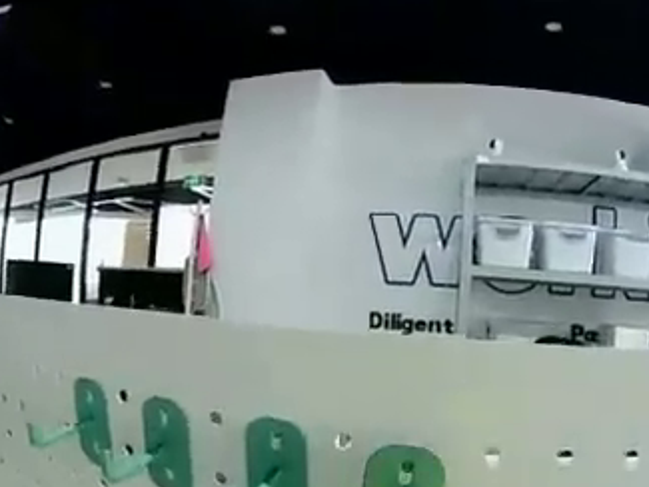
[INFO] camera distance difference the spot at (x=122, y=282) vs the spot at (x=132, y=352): 3.14 m.
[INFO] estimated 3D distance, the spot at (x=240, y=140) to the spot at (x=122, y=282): 1.57 m.
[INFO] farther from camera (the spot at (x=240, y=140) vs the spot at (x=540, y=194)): The spot at (x=240, y=140).
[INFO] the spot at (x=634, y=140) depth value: 2.25 m.
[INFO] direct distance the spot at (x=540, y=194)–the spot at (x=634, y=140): 0.84 m.
